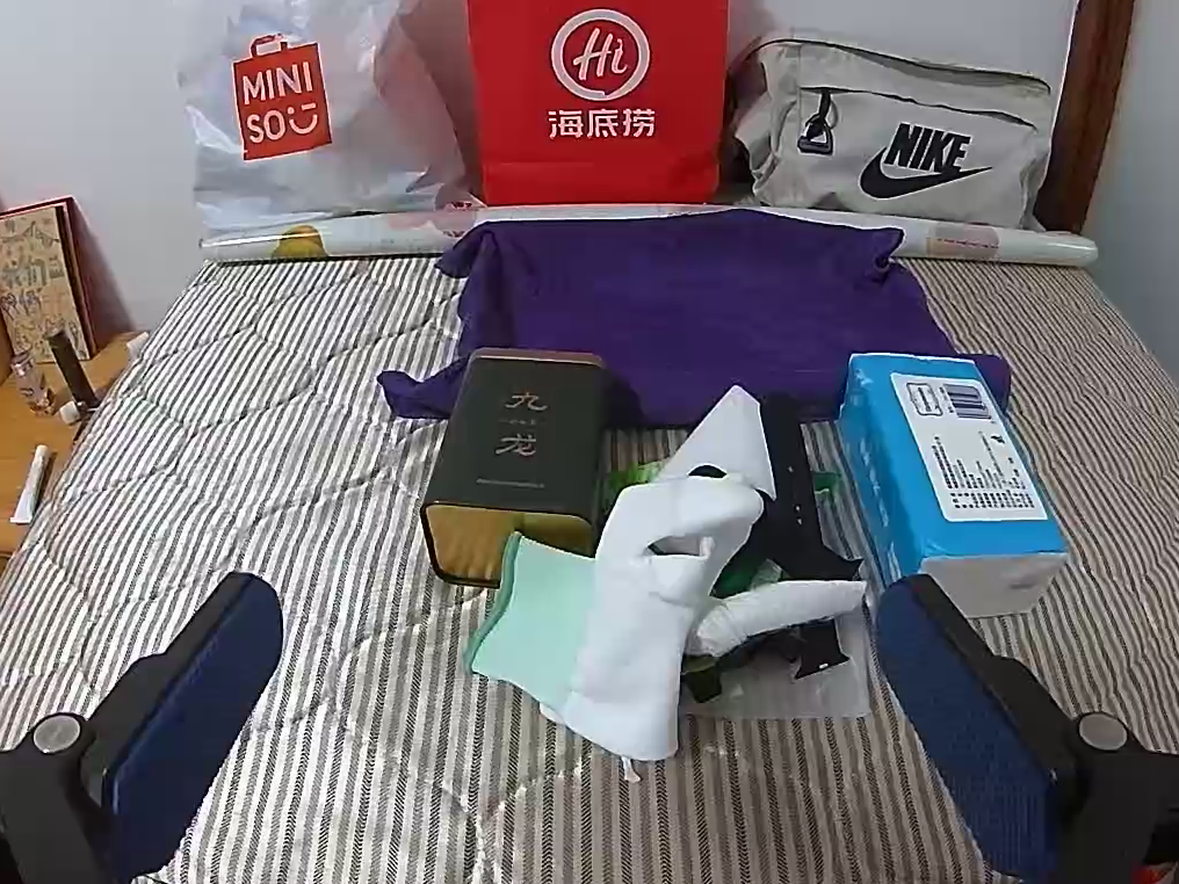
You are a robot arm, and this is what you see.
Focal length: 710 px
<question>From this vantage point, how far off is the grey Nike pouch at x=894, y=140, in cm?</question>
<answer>About 59.6 cm.</answer>
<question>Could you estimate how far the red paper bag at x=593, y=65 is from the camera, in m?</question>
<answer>0.584 m or so.</answer>
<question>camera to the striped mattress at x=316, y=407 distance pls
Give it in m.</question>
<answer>Approximately 0.459 m.</answer>
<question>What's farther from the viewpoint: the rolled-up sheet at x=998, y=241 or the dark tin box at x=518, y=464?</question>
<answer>That's the rolled-up sheet.</answer>
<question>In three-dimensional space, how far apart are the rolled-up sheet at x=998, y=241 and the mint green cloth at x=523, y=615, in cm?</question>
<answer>It's about 57.9 cm.</answer>
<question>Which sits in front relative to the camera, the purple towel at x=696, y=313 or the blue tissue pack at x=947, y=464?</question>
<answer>It's the blue tissue pack.</answer>
